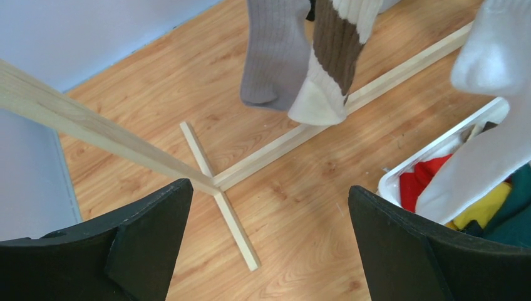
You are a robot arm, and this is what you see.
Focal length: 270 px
Gripper needs to go left or right to reach the brown-cream sock at column 332, row 69? Answer: Right
In a straight line, how far is the grey sock at column 275, row 56 from the fingertips in centimeters? Answer: Around 15.3 cm
How far does the hand need to go straight ahead to be even with the brown-cream sock at column 332, row 69 in centimeters? Answer: Around 7.4 cm
